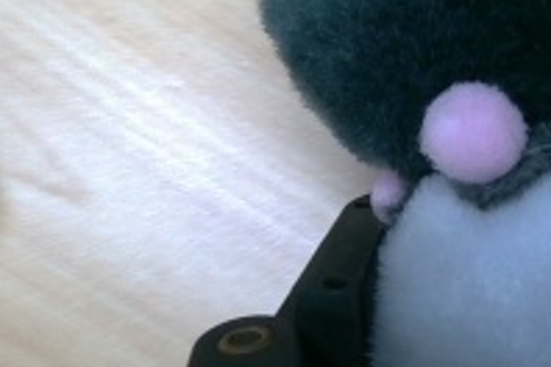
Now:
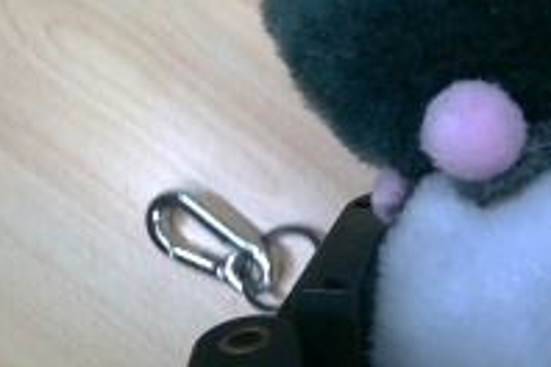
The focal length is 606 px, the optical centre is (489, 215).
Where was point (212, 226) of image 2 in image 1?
out of view
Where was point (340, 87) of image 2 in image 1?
on the gripper
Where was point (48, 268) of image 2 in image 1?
out of view
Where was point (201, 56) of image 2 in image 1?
out of view
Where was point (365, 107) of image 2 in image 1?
on the gripper
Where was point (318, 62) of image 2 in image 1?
on the gripper
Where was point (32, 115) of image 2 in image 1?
out of view
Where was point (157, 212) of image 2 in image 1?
out of view
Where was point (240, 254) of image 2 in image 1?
out of view
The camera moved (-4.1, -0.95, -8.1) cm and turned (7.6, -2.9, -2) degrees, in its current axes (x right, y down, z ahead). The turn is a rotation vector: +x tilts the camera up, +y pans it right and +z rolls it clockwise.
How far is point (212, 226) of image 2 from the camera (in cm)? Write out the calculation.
In image 1: out of view, so can't triangulate
Depth by eye ~ 20.4 cm
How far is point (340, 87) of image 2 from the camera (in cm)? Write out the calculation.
In image 1: it moves with the camera, so can't triangulate
Depth by eye ~ 6.0 cm
